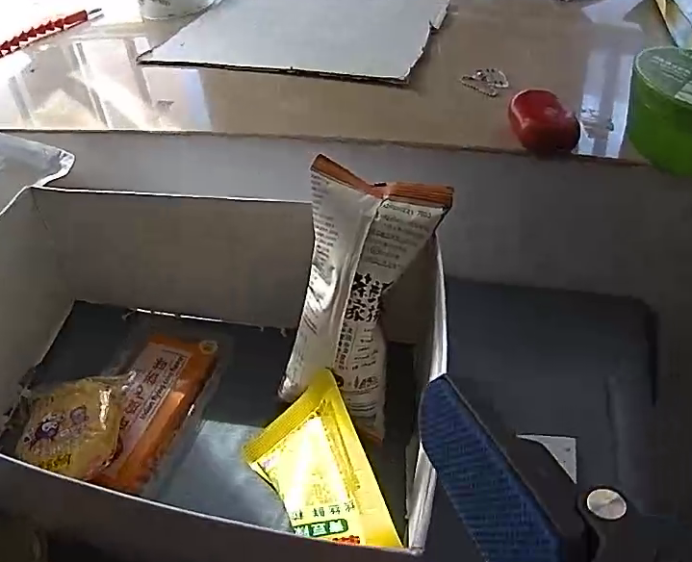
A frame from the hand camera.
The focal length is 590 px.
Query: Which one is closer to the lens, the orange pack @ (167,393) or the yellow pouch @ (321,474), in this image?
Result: yellow pouch
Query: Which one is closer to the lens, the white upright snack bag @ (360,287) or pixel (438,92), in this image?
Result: white upright snack bag @ (360,287)
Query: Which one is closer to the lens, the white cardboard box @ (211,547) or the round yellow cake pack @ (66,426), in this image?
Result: white cardboard box
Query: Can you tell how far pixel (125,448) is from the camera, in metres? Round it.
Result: 0.35
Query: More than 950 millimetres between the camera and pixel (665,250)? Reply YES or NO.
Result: NO.
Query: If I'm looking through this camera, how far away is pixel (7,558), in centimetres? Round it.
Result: 29
